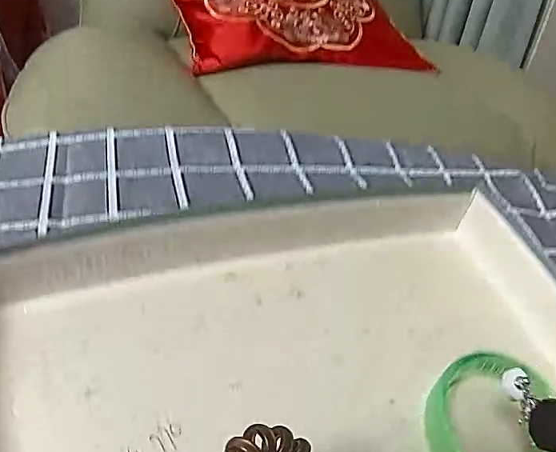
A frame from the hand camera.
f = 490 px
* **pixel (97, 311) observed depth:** 20.1 cm
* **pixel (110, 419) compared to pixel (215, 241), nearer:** pixel (110, 419)
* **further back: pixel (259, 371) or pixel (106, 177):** pixel (106, 177)
